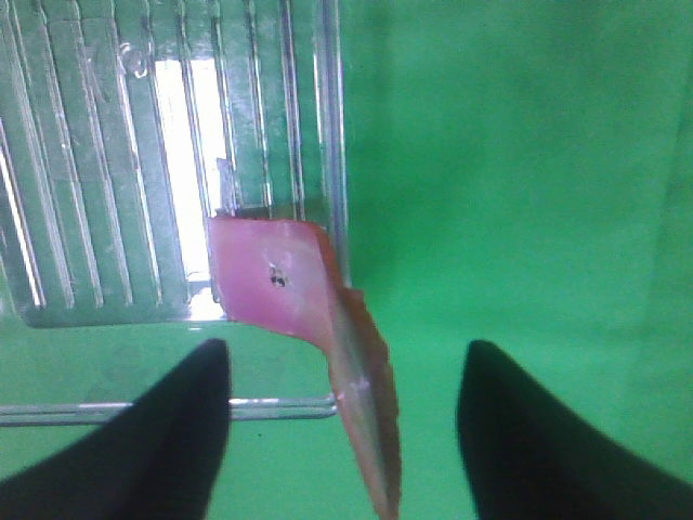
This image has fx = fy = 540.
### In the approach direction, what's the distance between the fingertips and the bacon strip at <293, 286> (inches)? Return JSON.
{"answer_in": 2.6}

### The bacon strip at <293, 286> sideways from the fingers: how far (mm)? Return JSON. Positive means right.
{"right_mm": -17}

